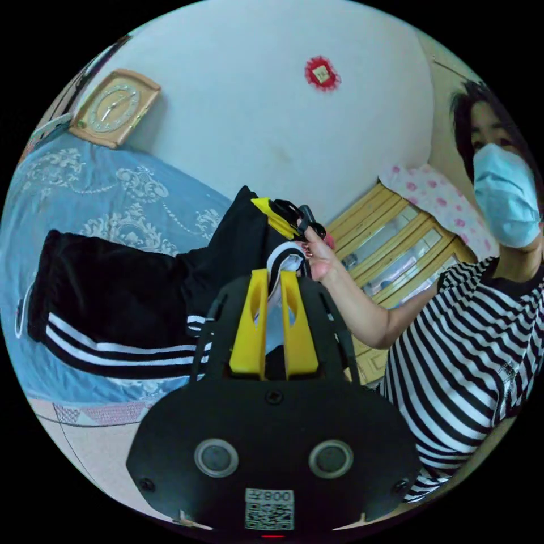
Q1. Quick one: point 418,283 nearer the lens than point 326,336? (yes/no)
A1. No.

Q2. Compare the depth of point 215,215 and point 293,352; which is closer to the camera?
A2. Point 293,352.

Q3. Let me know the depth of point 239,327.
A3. ~79 millimetres.

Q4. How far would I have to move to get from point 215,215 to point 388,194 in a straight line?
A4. ~1851 millimetres.

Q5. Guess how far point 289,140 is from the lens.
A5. ~835 millimetres.

